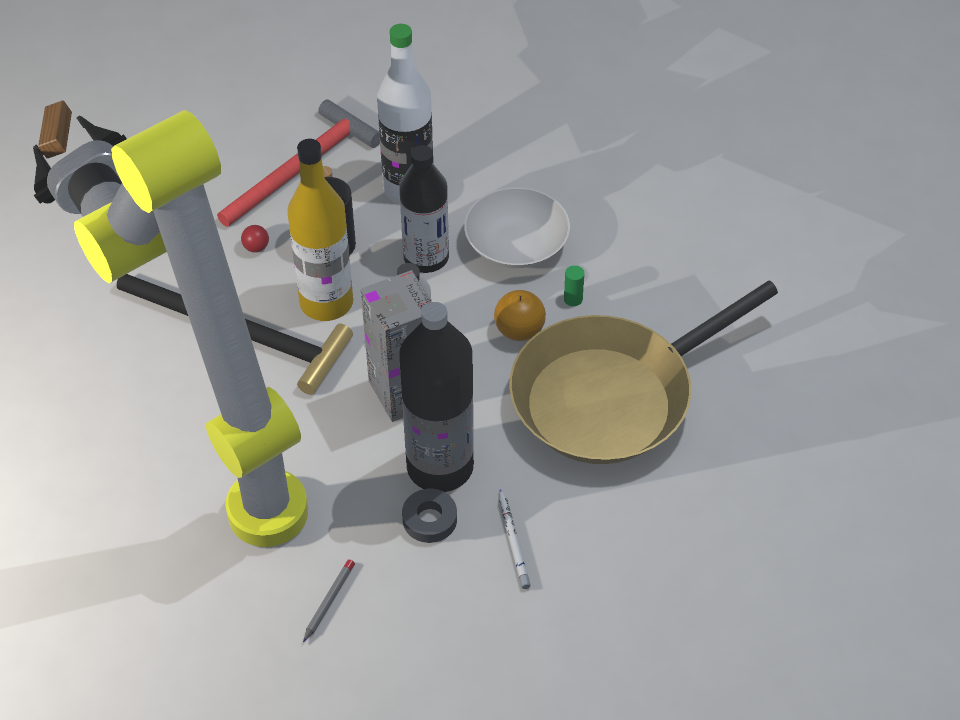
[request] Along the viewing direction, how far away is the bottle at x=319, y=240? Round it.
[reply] 2.3 m
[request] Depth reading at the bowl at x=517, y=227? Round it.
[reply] 2.5 m
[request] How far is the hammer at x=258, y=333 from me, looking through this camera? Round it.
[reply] 2.3 m
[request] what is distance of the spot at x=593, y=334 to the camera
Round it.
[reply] 2.3 m
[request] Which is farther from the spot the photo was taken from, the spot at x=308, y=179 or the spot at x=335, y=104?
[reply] the spot at x=335, y=104
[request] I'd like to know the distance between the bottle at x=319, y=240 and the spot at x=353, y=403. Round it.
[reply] 0.2 m
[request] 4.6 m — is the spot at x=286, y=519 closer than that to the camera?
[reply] yes
